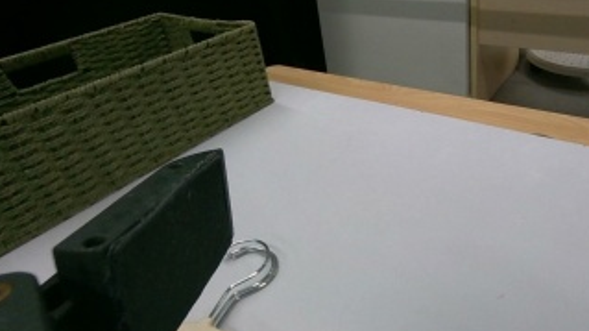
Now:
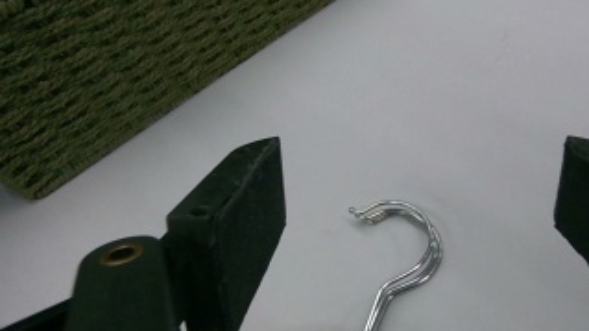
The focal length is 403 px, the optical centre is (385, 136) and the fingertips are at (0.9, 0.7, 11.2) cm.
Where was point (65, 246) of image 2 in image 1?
out of view
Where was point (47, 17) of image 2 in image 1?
[14, 132]
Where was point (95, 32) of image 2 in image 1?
[46, 142]
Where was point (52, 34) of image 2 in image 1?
[15, 143]
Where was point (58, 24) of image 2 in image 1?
[20, 137]
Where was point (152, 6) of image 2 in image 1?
[92, 125]
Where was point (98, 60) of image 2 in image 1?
[45, 161]
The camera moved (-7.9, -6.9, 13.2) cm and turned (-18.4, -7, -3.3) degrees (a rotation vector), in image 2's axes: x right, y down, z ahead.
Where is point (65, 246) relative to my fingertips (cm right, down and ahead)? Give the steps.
Same point in image 1: out of view, so can't triangulate
Depth by eye ≈ 25.6 cm
Right of the camera ≈ -20.6 cm
Down from the camera ≈ 7.1 cm
Offset = (right, down, depth) − fingertips = (-20.6, 7.1, 25.6) − (0.9, 0.7, 11.2) = (-21.5, 6.4, 14.4) cm
Between the fingers? no
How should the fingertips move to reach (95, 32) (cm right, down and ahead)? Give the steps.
Same point in image 1: (46, 142)
Lens distortion: small
Corrected for the turn = (46, 142) rotated by (18.4, 7, 3.3) degrees = (112, -4)
Shift in y = -4 − 32 = -36 px
Pixels from centre = -4 − 136 = -140 px
Depth = (focal length × move down − pixels from centre × move ahead) / shift = (403 × (-6.9) − (-140) × 13.2) / (-36) = (-2780.7 − (-1848)) / (-36) = -932.7 / (-36) = 25.9 cm
Right of the camera ≈ -18.9 cm
Down from the camera ≈ -6.7 cm
Offset = (right, down, depth) − fingertips = (-18.9, -6.7, 25.9) − (0.9, 0.7, 11.2) = (-19.8, -7.4, 14.7) cm
Between the fingers? no
